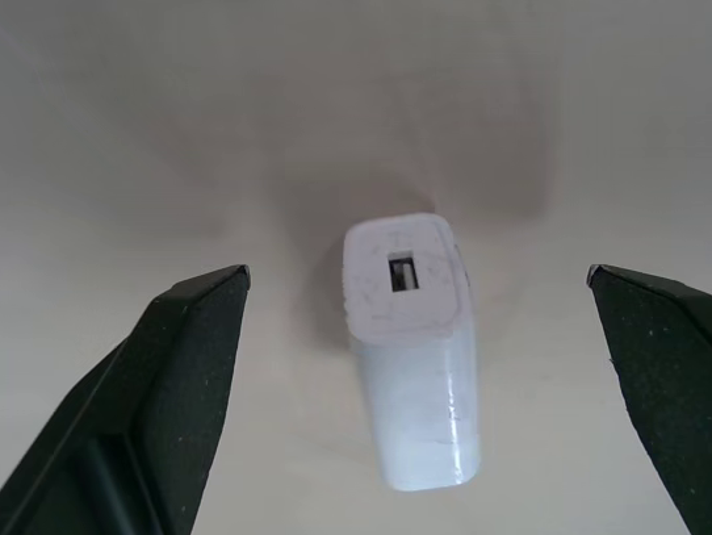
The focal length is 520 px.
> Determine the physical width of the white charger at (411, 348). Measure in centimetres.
The estimated width of the white charger at (411, 348) is 2.0 cm.
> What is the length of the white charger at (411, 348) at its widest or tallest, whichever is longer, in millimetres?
Physically, the white charger at (411, 348) is about 55 mm in length.
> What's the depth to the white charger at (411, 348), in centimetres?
The white charger at (411, 348) appears at a camera distance of 8.5 cm.
